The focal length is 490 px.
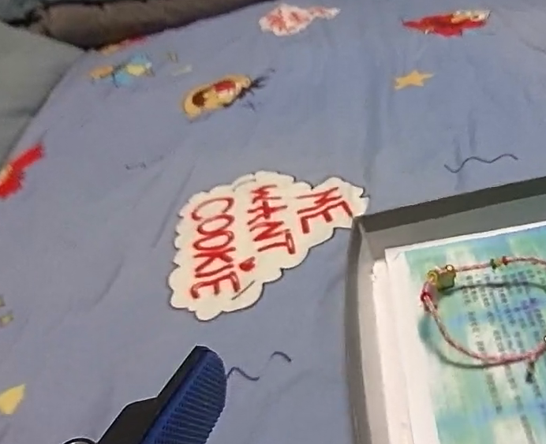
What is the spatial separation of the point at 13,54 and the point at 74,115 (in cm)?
38.7

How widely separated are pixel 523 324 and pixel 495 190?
8.6 centimetres

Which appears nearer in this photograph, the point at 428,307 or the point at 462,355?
the point at 462,355

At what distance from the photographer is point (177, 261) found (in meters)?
0.356

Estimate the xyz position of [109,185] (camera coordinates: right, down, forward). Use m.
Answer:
(-0.173, -0.036, 0.486)

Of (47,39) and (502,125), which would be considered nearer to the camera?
(502,125)

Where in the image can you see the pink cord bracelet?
(495, 317)

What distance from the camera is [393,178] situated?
0.365m

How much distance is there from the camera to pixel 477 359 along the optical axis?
0.722 feet

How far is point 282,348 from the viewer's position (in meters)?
0.267

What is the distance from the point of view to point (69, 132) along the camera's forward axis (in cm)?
64.6

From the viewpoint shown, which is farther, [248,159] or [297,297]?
[248,159]

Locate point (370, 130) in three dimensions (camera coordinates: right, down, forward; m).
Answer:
(0.088, -0.084, 0.435)

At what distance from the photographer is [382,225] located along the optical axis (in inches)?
11.38

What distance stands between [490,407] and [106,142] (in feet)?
1.728

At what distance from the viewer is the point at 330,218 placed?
1.131 ft

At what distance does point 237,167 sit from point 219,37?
0.479 meters

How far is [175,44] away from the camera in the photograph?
2.824ft
